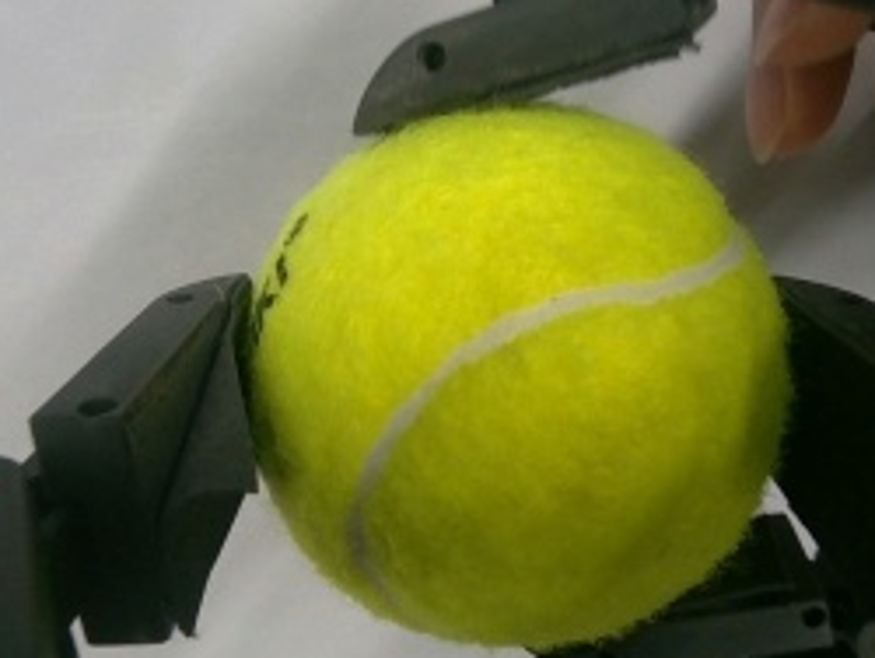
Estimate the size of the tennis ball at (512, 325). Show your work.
True size ≈ 6.0 cm
Edge pixels: (491, 110), (545, 646)
Size in pixels = √((545 - 491)² + (646 - 110)²) = 539 px
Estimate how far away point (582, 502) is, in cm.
7.5
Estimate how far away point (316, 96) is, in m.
0.157
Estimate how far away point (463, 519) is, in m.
0.076
